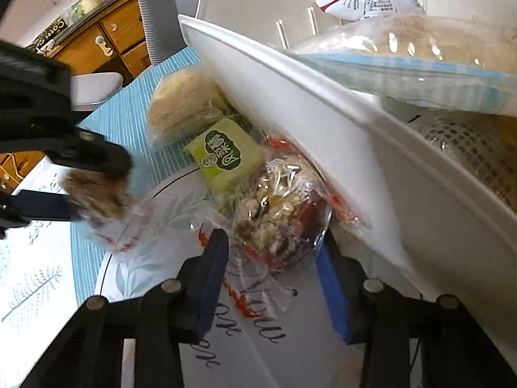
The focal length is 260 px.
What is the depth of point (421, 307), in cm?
6.7
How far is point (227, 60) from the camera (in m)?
0.119
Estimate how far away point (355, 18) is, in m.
0.188
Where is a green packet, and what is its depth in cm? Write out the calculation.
Position in the image: (227, 155)
Edge pixels: (203, 174), (253, 137)
Size in pixels = √((253 − 203)² + (174 − 137)²) = 62 px
Real size ≈ 3.9 cm
Depth = focal length × real size ÷ size in pixels = 260 × 3.9 ÷ 62 = 16.4 cm
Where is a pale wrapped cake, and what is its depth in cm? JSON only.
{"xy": [184, 107], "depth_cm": 18.2}
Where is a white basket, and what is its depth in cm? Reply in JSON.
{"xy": [313, 112], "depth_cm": 7.9}
